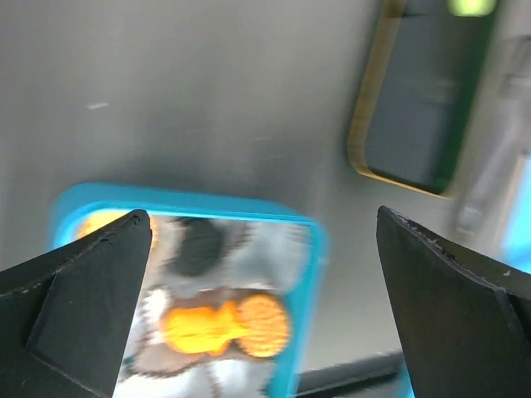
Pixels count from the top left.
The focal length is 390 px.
Query: Is the orange cookie at column 264, row 317 inside 8.4 cm of the manipulator's finger tips?
Result: no
